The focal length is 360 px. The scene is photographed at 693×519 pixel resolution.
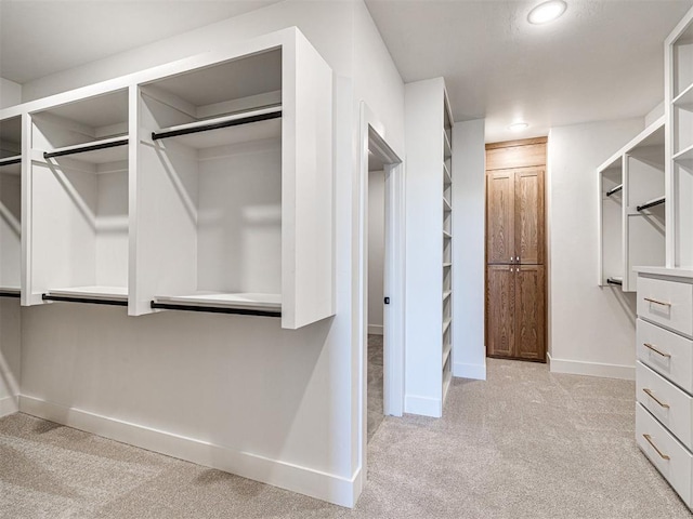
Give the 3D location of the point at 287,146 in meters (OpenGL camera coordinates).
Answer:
(-0.23, 0.44, -1.40)

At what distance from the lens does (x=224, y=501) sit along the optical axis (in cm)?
174

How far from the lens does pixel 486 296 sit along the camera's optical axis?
13.8 ft

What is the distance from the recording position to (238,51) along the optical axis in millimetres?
1489

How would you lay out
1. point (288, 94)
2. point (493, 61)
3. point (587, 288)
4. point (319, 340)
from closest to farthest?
point (288, 94) → point (319, 340) → point (493, 61) → point (587, 288)

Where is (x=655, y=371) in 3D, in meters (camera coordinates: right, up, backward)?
(1.71, -0.62, -2.01)

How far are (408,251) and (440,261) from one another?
253 millimetres

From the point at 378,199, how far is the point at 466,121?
2180 millimetres

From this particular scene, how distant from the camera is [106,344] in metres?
2.35

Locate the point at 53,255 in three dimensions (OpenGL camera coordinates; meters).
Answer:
(-1.73, 0.02, -2.15)

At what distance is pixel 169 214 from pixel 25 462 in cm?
169

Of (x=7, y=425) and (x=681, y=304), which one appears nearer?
(x=681, y=304)

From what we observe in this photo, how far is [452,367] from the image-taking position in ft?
11.8

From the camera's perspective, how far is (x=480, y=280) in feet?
11.6

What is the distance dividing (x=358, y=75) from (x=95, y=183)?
184cm

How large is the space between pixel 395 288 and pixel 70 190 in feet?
7.26

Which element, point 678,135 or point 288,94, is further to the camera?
point 678,135

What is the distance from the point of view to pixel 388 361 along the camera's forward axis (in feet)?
8.90

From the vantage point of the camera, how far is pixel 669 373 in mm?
1875

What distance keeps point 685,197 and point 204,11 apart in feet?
9.60

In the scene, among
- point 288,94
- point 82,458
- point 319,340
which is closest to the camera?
point 288,94

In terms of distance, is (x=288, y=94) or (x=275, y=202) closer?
(x=288, y=94)

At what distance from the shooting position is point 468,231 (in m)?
3.57
